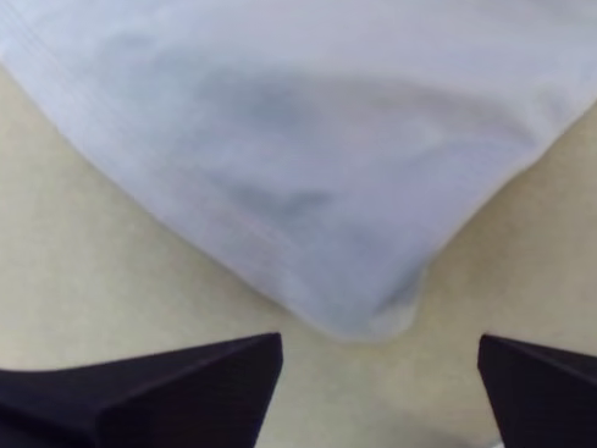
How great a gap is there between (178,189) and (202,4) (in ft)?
0.183

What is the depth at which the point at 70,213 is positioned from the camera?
12.9cm

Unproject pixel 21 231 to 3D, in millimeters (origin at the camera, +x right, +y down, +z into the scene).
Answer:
(-104, 2, 132)

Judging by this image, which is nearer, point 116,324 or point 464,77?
point 464,77

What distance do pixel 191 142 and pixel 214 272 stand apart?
41 mm

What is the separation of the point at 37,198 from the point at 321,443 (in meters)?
0.140

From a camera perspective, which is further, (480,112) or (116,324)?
(116,324)

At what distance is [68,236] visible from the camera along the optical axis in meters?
0.131

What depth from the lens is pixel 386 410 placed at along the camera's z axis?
0.145 meters

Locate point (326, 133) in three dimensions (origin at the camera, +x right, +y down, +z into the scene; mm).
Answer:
(8, -26, 119)

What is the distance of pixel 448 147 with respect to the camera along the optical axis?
0.118m

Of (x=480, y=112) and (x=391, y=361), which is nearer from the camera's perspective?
(x=480, y=112)

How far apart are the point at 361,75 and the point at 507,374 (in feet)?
0.288

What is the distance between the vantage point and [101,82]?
117 millimetres

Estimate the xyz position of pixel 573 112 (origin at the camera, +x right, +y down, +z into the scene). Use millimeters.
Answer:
(88, -38, 113)

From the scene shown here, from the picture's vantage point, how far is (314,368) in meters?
0.140

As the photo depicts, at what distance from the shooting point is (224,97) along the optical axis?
0.117 m

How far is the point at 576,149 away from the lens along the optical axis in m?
0.116

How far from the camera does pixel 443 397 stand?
14.3 centimetres

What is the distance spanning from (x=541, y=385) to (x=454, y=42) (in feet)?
0.314

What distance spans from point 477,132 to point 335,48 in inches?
1.95
